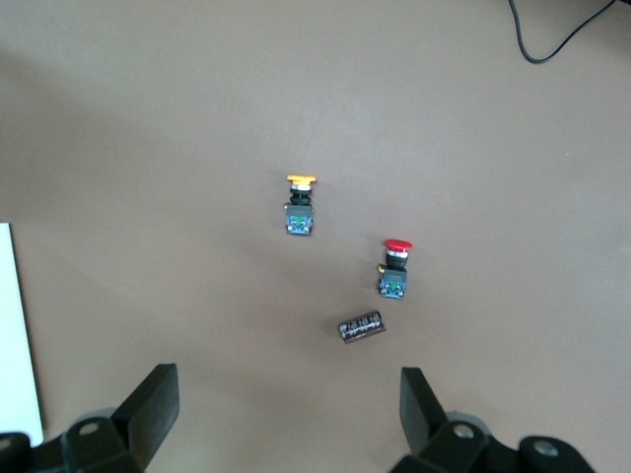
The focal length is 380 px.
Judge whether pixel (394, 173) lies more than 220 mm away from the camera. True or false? true
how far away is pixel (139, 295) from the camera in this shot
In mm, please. approximately 572 mm
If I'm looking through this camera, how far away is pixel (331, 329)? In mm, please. approximately 561 mm
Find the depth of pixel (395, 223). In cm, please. approximately 53.6 cm
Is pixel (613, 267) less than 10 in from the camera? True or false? false
